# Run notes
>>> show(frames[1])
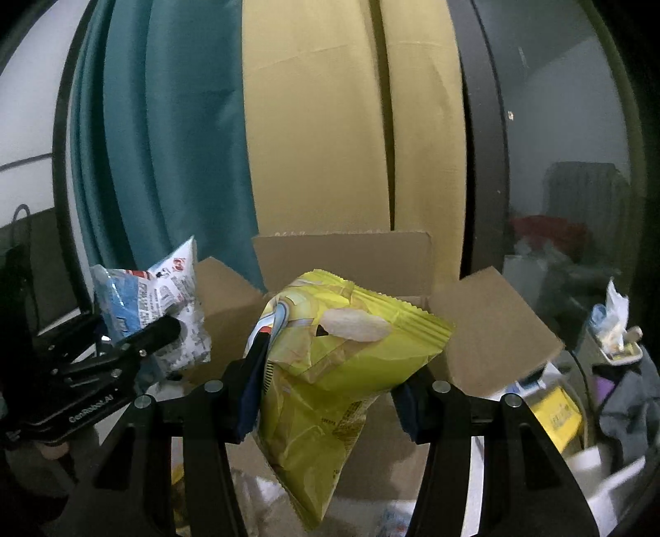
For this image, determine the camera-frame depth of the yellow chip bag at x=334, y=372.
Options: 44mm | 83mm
83mm
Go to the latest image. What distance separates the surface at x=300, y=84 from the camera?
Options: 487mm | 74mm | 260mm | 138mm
260mm
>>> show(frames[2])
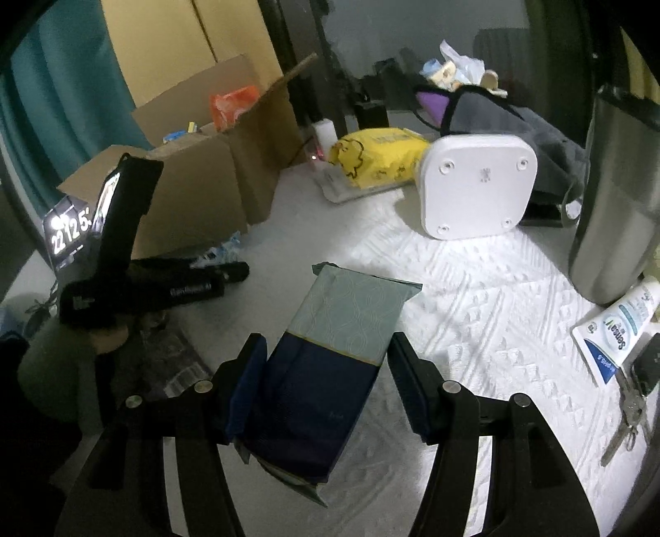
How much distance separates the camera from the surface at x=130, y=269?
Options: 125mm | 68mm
125mm
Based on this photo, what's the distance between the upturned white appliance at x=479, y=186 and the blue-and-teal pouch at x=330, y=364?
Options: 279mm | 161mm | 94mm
161mm
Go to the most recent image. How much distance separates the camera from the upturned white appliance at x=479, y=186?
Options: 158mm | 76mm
158mm
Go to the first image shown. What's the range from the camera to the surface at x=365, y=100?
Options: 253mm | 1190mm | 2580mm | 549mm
253mm
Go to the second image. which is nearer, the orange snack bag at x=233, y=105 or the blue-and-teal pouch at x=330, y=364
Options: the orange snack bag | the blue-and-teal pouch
the blue-and-teal pouch
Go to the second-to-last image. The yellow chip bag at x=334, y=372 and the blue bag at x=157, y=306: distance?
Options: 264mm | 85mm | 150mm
150mm
